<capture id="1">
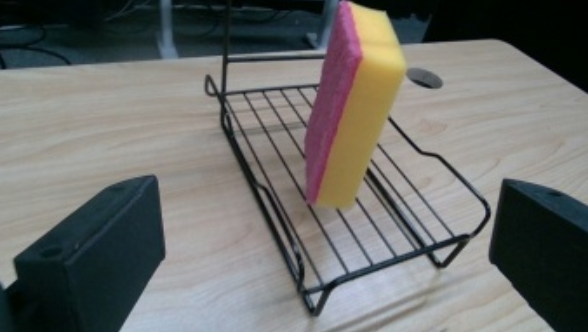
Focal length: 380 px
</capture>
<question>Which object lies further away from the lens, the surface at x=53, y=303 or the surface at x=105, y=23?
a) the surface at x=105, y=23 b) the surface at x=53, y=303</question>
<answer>a) the surface at x=105, y=23</answer>
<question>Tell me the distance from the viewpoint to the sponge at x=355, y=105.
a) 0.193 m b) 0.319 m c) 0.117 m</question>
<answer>a) 0.193 m</answer>
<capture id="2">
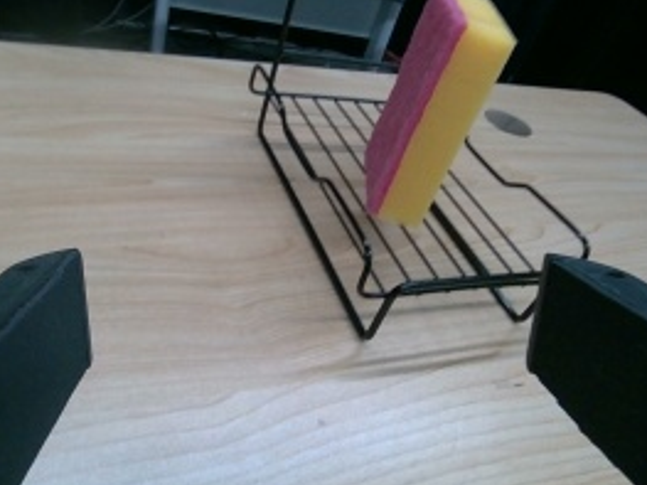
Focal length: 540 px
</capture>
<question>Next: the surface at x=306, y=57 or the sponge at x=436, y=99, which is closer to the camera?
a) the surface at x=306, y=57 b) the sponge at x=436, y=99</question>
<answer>b) the sponge at x=436, y=99</answer>
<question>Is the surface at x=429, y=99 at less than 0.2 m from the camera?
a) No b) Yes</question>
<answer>a) No</answer>
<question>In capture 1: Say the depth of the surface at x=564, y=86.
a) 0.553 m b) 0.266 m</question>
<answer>a) 0.553 m</answer>
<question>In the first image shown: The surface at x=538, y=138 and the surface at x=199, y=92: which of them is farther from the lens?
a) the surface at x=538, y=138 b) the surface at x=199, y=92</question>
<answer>a) the surface at x=538, y=138</answer>
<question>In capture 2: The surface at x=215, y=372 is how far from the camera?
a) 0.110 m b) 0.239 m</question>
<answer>b) 0.239 m</answer>
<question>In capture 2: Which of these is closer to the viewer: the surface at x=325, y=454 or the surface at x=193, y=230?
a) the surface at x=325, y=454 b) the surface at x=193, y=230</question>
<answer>a) the surface at x=325, y=454</answer>
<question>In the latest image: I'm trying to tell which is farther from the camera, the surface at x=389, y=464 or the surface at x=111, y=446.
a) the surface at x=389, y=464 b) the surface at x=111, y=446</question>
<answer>a) the surface at x=389, y=464</answer>
